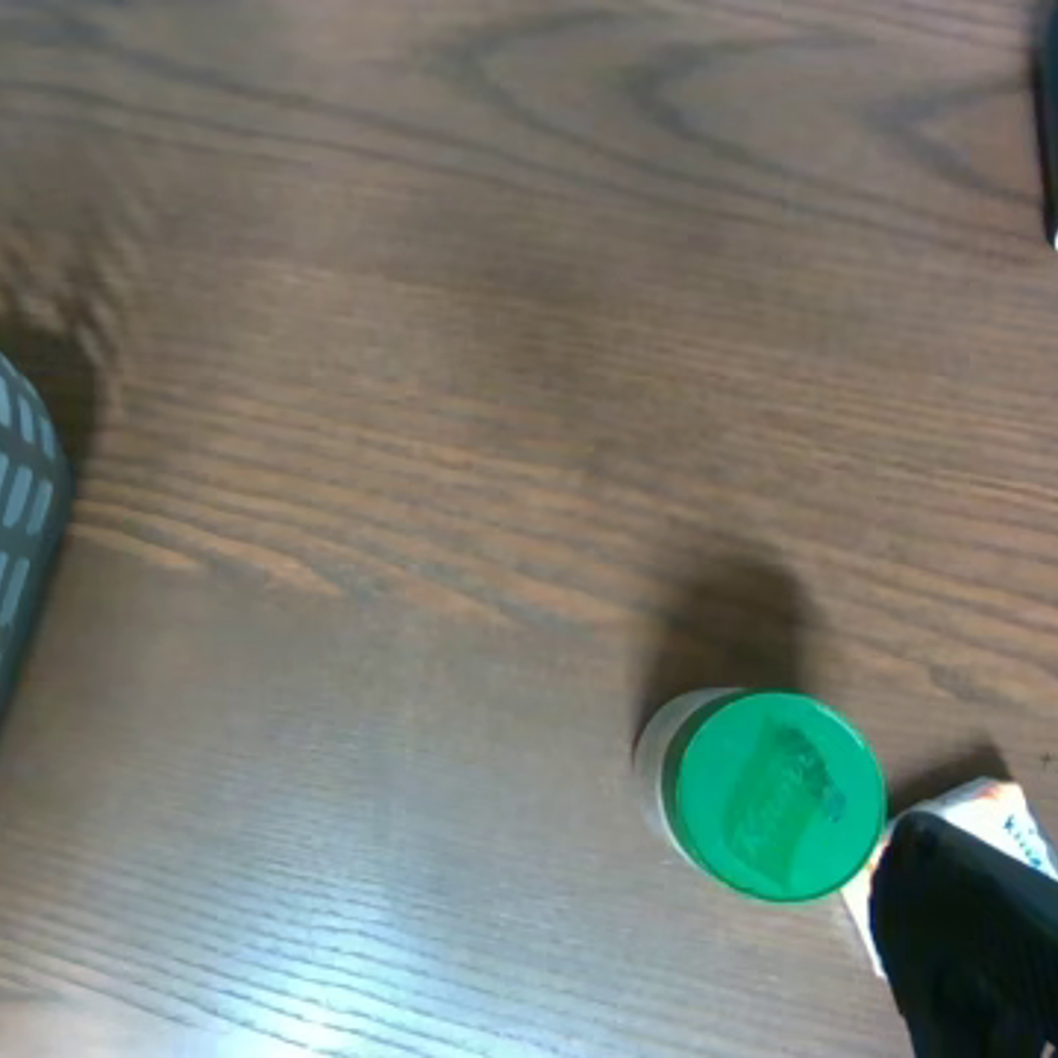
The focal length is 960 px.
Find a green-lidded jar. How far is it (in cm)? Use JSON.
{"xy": [753, 765], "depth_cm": 30.2}
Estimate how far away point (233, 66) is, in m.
0.447
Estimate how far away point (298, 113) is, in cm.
44.1
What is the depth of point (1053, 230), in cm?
40.0
